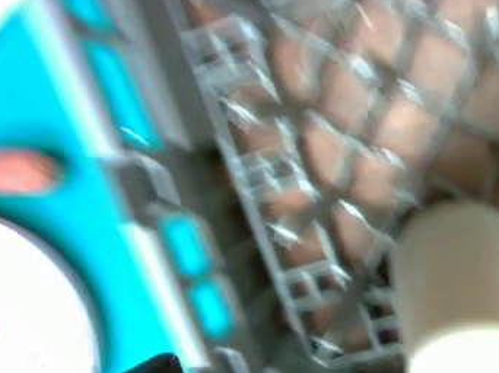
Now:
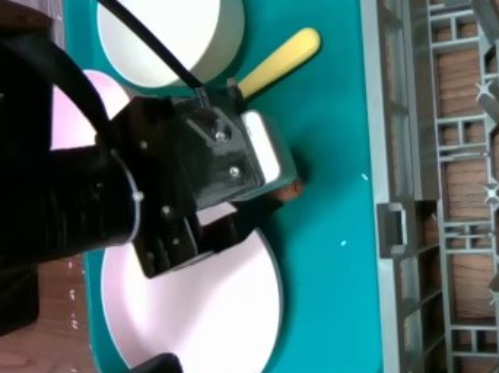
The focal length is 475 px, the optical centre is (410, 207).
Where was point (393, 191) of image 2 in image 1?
[120, 142]
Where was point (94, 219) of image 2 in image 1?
moved
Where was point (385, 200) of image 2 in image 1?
[111, 155]
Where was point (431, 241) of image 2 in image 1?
[229, 186]
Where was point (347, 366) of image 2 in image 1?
hidden
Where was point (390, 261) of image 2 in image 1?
[143, 229]
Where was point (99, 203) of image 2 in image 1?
moved
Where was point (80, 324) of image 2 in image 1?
out of view
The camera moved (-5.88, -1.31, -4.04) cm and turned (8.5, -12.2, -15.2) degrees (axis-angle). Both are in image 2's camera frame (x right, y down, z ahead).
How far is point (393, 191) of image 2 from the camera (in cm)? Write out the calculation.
Same point in image 1: (120, 142)
Lens distortion: small
With the camera's turn undone = (120, 142) rotated by (-8.5, 12.2, 15.2) degrees = (262, 162)
Parallax in x = 262 - 393 = -131 px
Pixels from centre = 262 - 410 = -148 px
Depth = (focal length · move right - pixels from centre · move ahead) / parallax = (475 · (-5.88) - (-148) · (-4.04)) / (-131) = (-2793 - 597.92) / (-131) = -3390.92 / (-131) = 25.9 cm
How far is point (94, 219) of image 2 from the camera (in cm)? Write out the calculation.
Same point in image 1: it moved, so can't triangulate
Estimated depth ≈ 23.5 cm
